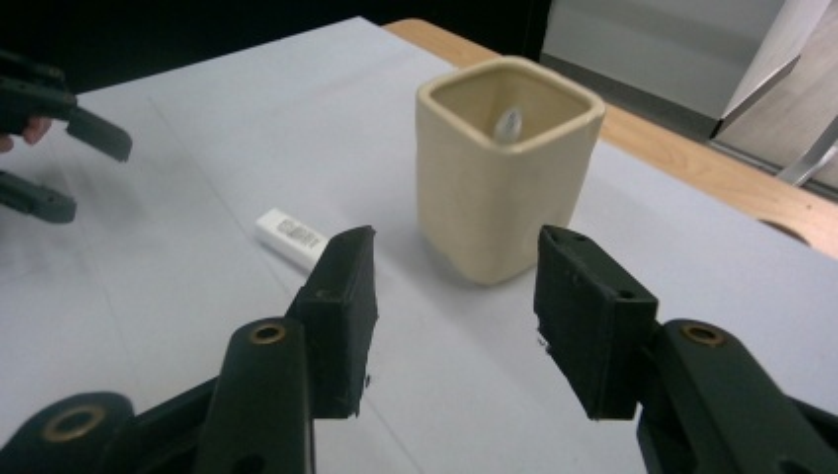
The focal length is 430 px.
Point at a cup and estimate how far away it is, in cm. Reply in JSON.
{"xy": [504, 162], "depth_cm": 19.7}
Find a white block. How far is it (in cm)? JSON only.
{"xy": [289, 236], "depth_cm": 27.8}
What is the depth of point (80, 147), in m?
0.381
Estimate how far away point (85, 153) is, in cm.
37.5
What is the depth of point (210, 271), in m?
0.285
